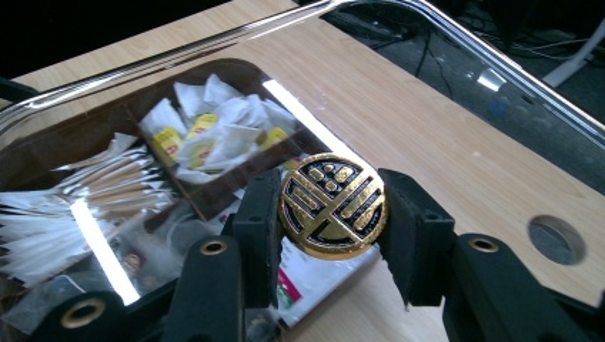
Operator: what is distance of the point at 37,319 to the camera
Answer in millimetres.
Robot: 185 millimeters
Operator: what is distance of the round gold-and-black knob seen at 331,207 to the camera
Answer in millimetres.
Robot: 90 millimeters
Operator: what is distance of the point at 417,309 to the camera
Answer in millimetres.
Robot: 246 millimeters
